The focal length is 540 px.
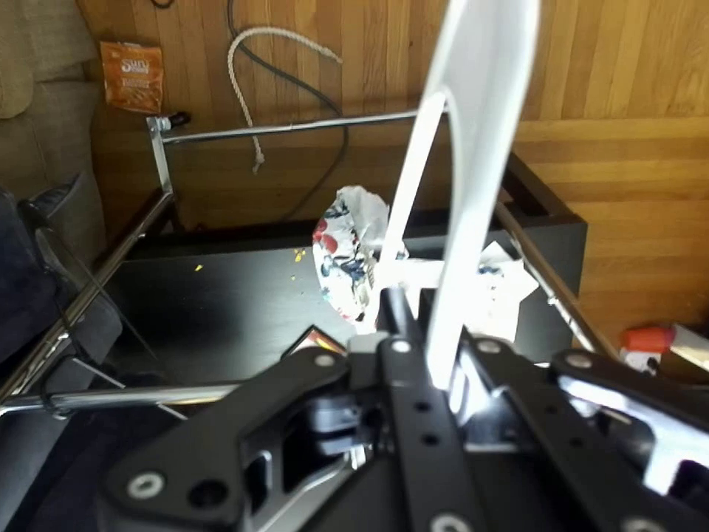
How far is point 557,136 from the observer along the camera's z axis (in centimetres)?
136.6

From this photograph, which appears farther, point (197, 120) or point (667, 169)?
point (667, 169)

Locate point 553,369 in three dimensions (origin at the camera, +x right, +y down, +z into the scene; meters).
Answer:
(0.045, 0.023, 0.126)

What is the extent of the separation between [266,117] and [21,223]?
650 mm

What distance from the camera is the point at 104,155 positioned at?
131.0 cm

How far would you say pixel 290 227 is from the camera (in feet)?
3.686

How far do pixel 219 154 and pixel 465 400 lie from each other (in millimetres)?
1292

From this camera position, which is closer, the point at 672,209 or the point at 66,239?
the point at 66,239

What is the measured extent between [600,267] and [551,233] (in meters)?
0.649

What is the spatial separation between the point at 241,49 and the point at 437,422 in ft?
4.197

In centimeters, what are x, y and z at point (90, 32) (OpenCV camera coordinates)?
(-59.8, -53.0, 118.7)

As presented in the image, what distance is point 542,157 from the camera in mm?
1389

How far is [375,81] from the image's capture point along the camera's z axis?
128.1 centimetres

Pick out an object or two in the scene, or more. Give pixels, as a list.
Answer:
- blurred hanger [493, 74]

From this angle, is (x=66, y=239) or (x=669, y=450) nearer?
(x=669, y=450)

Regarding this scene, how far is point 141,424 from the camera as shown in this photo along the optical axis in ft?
2.839

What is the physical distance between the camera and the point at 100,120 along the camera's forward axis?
50.13 inches

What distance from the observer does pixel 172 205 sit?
4.145 feet
